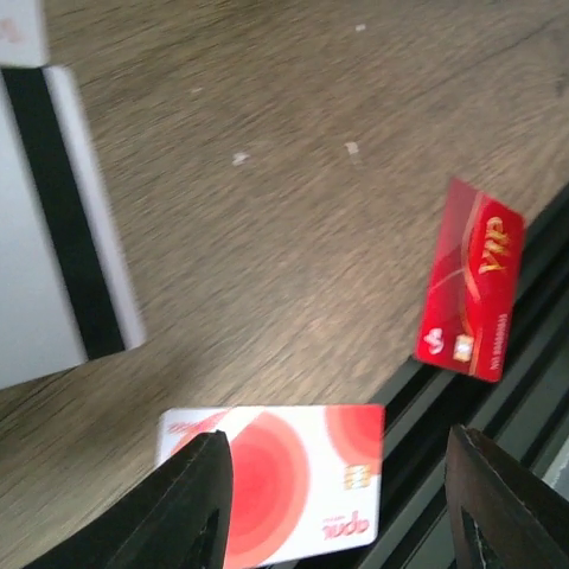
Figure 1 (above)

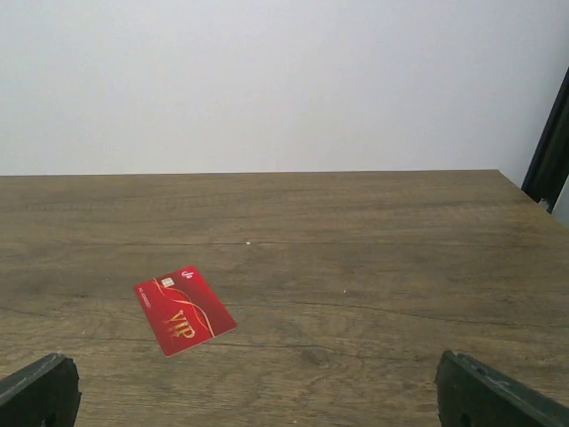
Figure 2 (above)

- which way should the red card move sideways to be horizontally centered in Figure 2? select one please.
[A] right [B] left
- [A] right
